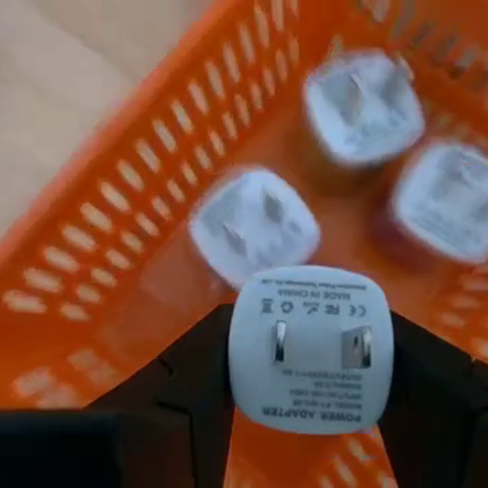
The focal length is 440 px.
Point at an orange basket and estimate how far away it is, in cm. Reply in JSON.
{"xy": [64, 305], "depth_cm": 12.6}
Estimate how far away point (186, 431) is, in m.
0.057
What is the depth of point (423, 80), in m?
0.139
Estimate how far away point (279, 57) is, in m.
0.141
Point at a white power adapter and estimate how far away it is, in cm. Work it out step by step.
Position in the image: (313, 347)
Edges: (311, 266), (311, 434)
Size in the image = 434 − 266 = 168 px
Physical size ≈ 3.2 cm
Distance from the camera = focal length × physical size / size in the image = 440 × 3.2 / 168 = 8.4 cm
